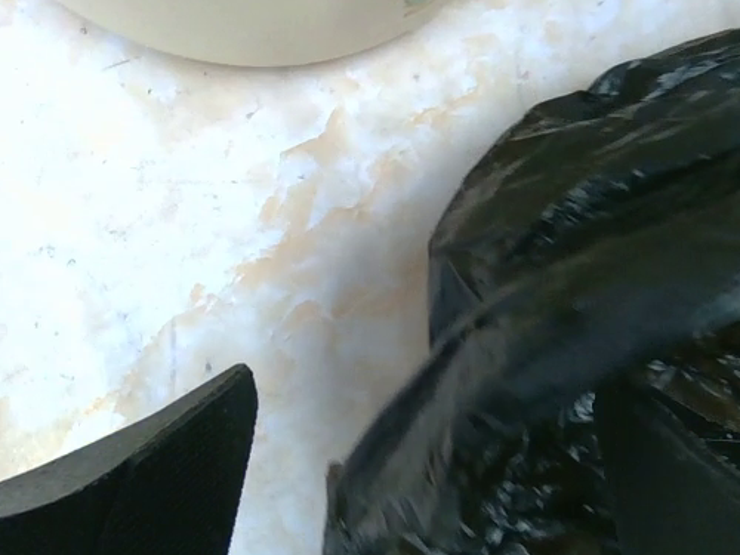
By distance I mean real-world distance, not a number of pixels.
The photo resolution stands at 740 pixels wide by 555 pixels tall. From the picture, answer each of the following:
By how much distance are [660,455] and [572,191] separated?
0.209ft

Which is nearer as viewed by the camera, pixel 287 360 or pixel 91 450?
pixel 91 450

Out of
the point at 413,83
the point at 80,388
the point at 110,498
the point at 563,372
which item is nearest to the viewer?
the point at 110,498

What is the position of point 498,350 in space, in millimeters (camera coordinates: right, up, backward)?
(25, -14, -121)

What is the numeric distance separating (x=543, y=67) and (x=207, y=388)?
184mm

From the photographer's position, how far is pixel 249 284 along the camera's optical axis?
0.23m

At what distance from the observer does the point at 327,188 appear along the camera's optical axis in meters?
0.23

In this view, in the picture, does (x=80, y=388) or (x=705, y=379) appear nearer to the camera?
(x=705, y=379)

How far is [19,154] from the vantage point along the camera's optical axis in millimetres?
225

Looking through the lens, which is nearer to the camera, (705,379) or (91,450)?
(91,450)

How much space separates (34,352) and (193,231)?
0.211ft

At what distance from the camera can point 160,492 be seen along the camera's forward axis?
98 millimetres

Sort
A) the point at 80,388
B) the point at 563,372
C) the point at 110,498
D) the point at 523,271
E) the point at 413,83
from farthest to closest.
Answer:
the point at 413,83 > the point at 80,388 > the point at 523,271 > the point at 563,372 > the point at 110,498

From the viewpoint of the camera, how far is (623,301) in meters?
0.11

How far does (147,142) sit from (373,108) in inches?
3.15

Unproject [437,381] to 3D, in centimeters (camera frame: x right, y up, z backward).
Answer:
(1.5, -2.2, -13.6)

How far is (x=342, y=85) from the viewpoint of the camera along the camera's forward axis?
23.7cm

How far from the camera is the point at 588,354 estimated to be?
0.373 ft

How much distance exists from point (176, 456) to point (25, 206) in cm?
15.5

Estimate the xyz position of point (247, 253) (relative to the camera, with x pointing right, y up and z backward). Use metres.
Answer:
(-0.042, 0.008, -0.228)

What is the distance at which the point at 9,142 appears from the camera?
0.737 feet

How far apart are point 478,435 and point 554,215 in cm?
5.4

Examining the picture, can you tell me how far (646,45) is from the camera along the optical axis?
250mm
